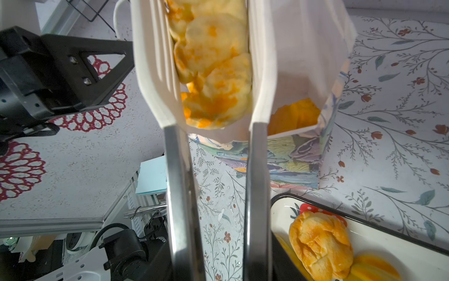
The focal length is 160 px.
* **tip-to-golden toy pastry at (318, 237) offset:** Right: 14.9 centimetres, then down: 15.0 centimetres, then forward: 8.7 centimetres.
